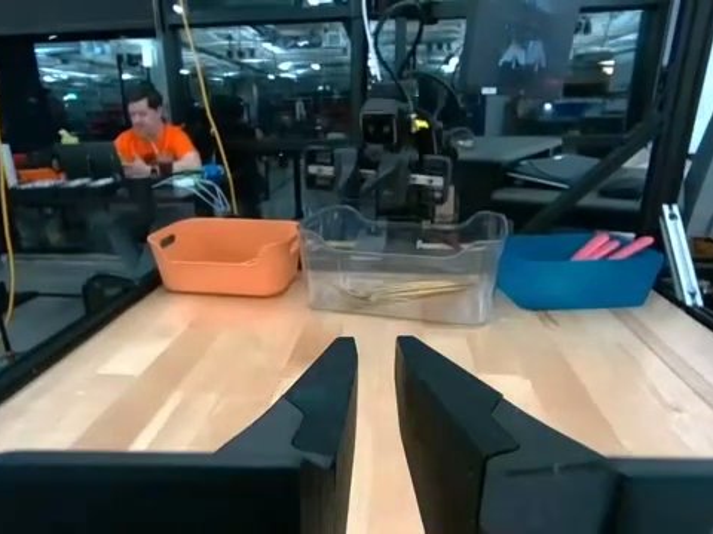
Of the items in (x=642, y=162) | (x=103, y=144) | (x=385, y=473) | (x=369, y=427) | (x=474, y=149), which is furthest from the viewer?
(x=103, y=144)

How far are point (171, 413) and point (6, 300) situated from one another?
294.3cm

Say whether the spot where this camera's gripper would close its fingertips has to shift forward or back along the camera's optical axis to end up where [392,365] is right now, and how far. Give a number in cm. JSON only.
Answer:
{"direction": "forward", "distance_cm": 37.6}

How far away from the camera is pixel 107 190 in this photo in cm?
204.0

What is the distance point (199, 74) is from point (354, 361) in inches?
146.60

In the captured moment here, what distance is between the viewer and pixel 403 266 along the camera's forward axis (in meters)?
0.576

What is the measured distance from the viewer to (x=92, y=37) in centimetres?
329.8

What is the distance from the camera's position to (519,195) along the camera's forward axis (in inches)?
42.07

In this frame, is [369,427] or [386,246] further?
[386,246]

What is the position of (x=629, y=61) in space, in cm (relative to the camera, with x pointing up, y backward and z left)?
(141.0, -339.9, -186.2)

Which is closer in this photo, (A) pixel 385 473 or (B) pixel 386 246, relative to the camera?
(A) pixel 385 473

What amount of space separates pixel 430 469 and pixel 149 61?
3885 millimetres

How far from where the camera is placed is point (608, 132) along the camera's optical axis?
354.1 cm

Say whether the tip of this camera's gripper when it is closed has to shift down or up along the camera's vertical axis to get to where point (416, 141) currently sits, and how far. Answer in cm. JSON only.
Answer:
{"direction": "up", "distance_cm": 18.2}

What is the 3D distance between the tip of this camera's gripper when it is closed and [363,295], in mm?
492

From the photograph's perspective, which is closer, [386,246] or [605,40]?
[386,246]

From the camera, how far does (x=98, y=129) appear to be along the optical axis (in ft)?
11.311

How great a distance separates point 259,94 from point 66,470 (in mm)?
3727

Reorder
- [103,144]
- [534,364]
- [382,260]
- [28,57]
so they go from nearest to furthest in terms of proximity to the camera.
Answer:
[534,364] < [382,260] < [103,144] < [28,57]

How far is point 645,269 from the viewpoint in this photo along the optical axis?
2.008ft

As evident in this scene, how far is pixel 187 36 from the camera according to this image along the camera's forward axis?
3.284 meters

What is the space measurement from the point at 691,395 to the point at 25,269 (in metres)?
4.066

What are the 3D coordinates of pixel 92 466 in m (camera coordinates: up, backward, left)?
(-0.015, -0.034, 0.019)

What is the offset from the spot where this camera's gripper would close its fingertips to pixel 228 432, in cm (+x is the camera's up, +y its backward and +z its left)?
(-11.3, -27.0, 10.7)

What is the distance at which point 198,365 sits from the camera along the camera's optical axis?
1.575 feet

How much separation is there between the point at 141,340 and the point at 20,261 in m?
3.862

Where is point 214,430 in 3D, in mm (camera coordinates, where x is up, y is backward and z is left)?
(-133, -381, 115)
